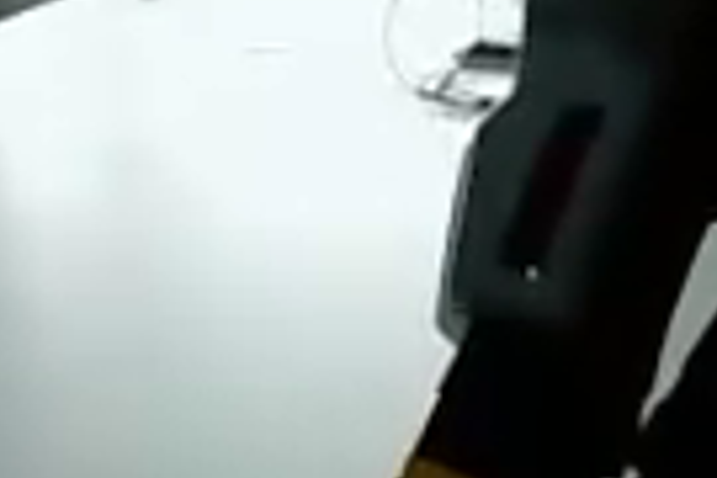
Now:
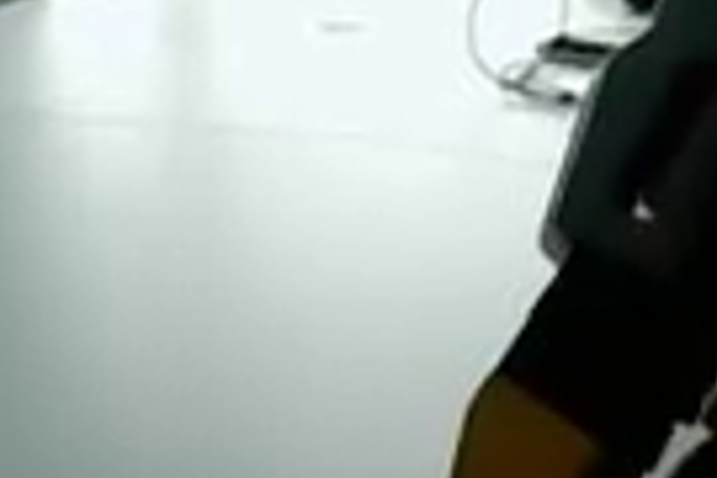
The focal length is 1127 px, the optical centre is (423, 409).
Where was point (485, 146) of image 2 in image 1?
[411, 156]
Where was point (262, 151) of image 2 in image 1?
[189, 180]
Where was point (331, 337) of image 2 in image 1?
[261, 362]
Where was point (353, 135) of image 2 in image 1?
[278, 158]
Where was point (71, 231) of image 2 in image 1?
[2, 275]
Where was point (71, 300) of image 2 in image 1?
[4, 344]
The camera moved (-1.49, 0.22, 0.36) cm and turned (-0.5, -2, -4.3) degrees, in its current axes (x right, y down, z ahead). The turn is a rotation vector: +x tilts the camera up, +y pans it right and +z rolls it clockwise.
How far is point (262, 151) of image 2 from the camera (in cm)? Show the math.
In image 1: (189, 180)
Lens distortion: too large to triangulate
Depth by eye ≈ 88.4 cm
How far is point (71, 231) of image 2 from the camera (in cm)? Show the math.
In image 1: (2, 275)
Lens distortion: too large to triangulate
Depth by eye ≈ 72.7 cm
